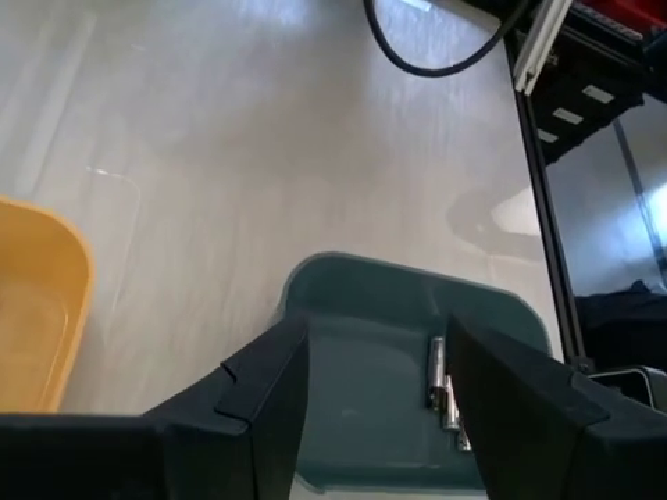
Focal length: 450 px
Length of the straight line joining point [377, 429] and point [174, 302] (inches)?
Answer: 5.1 inches.
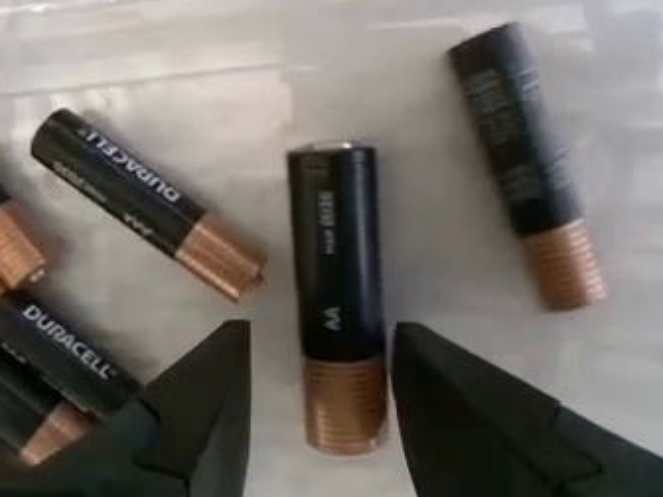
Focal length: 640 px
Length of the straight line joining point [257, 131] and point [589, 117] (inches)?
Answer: 2.1 inches.
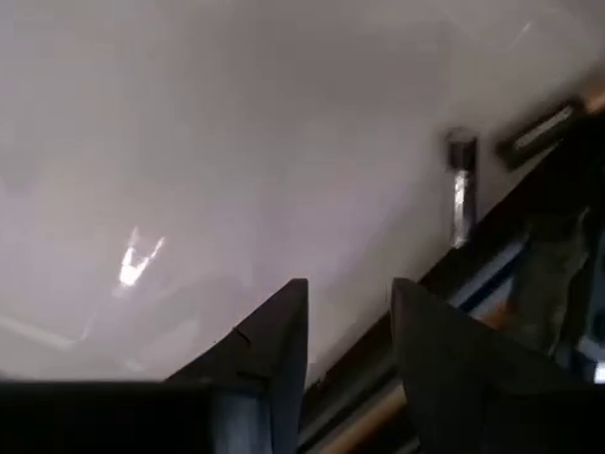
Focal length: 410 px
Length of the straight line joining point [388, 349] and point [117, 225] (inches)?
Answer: 5.1 inches.
